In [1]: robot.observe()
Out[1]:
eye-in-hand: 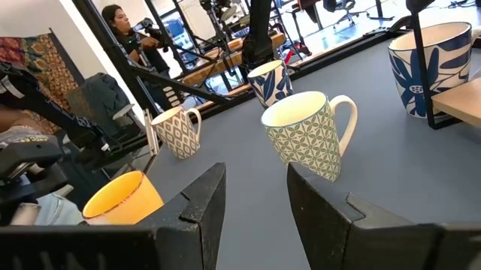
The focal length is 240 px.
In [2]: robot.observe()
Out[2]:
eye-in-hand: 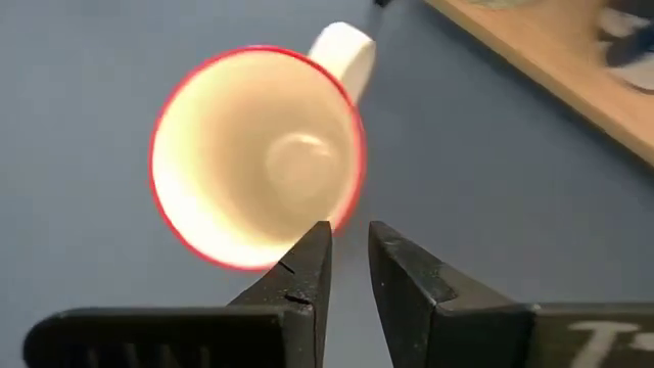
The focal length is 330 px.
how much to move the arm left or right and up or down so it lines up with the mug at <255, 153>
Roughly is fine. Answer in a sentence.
Relative to where the gripper currently aims, the mug at <255, 153> lies 5 cm left and 1 cm up.

